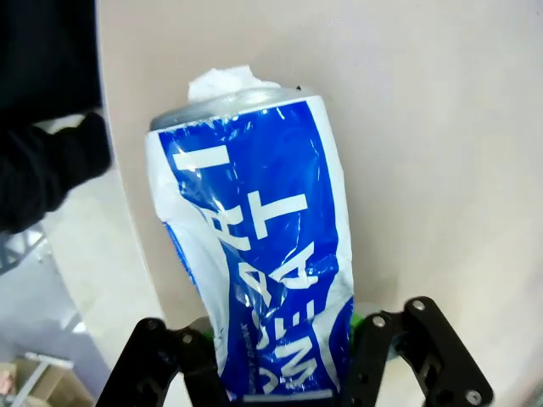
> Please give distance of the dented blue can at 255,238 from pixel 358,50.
8 cm
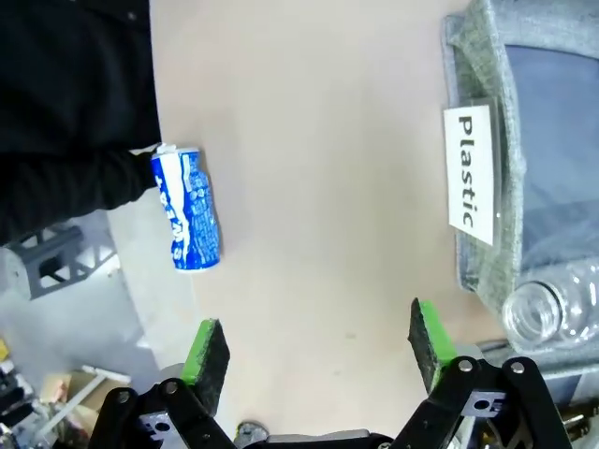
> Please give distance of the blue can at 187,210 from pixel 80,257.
175 cm
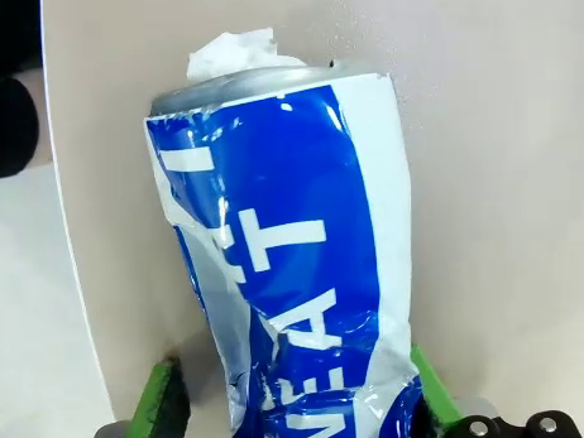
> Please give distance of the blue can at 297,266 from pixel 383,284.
2 cm
